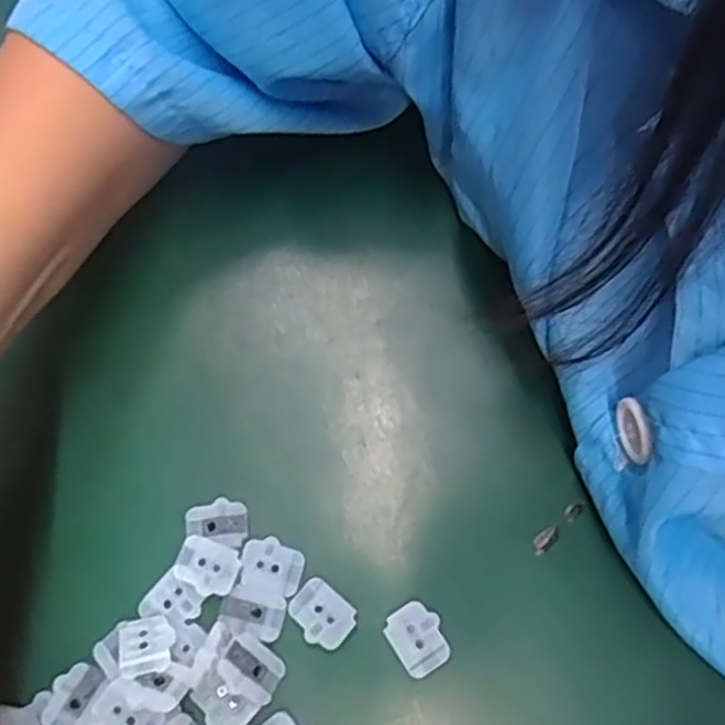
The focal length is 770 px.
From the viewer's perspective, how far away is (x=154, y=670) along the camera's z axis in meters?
0.243

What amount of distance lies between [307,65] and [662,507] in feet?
0.592

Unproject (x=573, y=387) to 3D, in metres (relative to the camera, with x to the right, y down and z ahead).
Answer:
(0.070, 0.008, 0.253)

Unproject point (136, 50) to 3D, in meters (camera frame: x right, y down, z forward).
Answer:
(-0.075, -0.104, 0.257)

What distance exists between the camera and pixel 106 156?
0.258 m

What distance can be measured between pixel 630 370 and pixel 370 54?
137 mm

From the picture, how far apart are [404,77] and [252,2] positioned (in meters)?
0.055

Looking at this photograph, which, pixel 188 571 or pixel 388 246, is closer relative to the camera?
pixel 188 571

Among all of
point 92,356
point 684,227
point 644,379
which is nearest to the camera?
point 684,227

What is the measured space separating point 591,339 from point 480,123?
0.075m

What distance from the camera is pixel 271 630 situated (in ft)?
0.848

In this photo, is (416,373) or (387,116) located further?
(387,116)

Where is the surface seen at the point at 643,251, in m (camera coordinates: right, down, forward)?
(0.082, -0.032, 0.222)

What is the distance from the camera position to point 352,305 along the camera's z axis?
0.305 m

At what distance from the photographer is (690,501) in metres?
0.206

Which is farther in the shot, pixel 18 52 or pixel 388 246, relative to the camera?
pixel 388 246

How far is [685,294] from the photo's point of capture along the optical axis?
0.692 ft

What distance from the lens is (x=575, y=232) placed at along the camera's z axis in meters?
0.229

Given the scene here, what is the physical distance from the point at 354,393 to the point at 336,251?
0.062 m

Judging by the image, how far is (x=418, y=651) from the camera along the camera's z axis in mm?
253

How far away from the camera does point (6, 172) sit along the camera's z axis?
9.29 inches

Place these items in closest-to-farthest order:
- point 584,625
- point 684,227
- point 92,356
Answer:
1. point 684,227
2. point 584,625
3. point 92,356

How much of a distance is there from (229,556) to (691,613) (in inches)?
5.87
